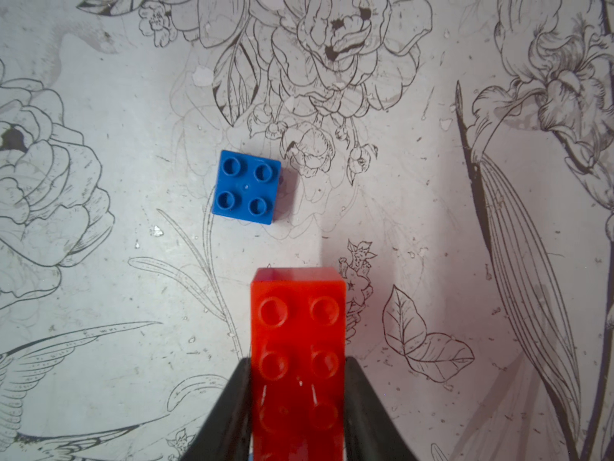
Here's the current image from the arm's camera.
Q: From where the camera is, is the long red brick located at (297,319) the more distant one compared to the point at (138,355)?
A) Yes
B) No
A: B)
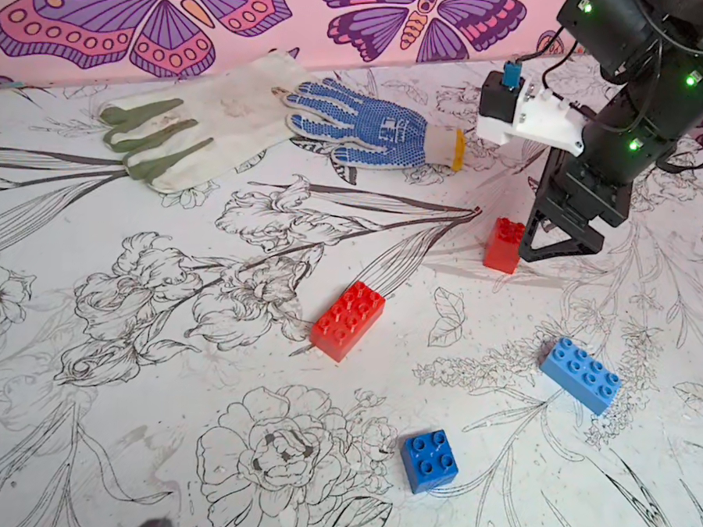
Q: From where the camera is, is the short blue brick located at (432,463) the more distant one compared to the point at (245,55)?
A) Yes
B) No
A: B)
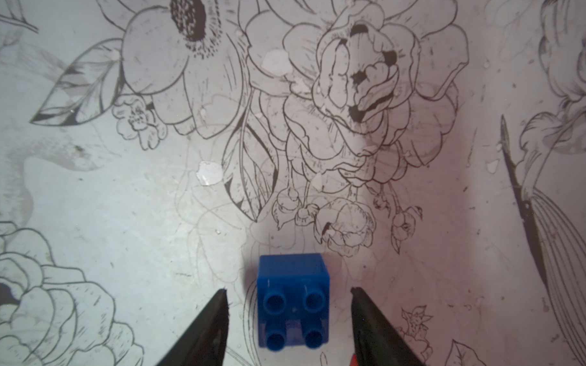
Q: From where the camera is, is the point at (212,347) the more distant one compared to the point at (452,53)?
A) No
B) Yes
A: A)
